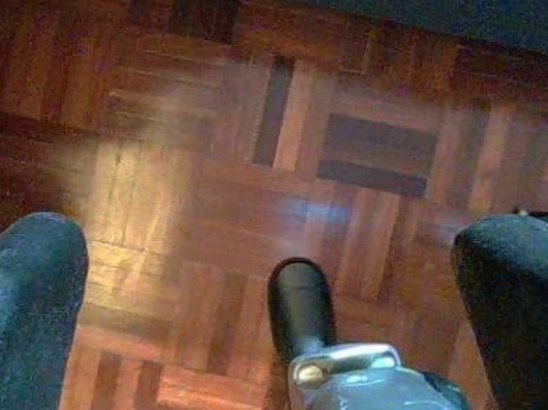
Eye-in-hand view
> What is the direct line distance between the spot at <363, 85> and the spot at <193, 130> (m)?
0.200 meters.
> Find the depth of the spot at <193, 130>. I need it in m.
0.641 meters.
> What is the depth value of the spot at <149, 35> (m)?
0.637 meters.
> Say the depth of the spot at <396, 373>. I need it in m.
0.301 meters.
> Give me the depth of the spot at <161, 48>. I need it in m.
0.637 meters.
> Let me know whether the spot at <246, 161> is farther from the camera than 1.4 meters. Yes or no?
No.
